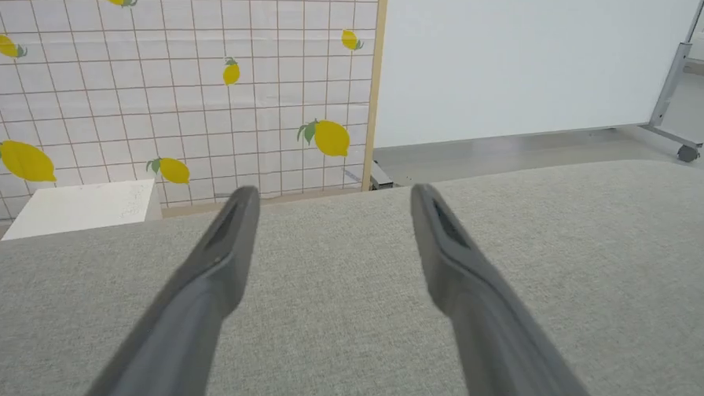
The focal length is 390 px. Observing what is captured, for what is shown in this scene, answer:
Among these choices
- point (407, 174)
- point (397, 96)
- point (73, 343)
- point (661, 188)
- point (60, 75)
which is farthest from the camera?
point (407, 174)

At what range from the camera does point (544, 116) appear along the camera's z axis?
4.154 ft

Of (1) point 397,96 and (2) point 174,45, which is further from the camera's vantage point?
(1) point 397,96

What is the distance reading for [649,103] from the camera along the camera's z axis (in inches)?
55.38

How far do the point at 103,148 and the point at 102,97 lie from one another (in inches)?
4.13

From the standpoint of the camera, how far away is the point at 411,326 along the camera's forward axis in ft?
0.763

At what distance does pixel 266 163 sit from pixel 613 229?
2.146ft

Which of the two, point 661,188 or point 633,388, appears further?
point 661,188

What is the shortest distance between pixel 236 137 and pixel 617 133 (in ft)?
4.622

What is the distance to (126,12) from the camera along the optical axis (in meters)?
0.598

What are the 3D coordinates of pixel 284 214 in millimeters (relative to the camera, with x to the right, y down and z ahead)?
(-59, 14, 330)

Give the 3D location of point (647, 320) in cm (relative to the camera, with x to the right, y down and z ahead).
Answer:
(18.0, 7.5, 25.1)

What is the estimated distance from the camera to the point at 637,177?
445 mm

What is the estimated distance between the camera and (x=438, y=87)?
42.14 inches

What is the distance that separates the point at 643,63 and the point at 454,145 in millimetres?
695

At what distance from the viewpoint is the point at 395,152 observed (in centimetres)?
117.0

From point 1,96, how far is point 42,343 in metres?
0.647

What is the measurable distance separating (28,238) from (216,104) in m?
0.503

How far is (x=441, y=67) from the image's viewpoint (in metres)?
1.036

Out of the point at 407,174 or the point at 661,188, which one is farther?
the point at 407,174

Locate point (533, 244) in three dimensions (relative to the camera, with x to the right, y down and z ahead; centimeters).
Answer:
(13.9, 3.5, 31.2)

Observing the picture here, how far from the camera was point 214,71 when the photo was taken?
0.699 metres

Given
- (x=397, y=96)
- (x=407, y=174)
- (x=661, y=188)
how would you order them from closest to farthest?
(x=661, y=188), (x=397, y=96), (x=407, y=174)
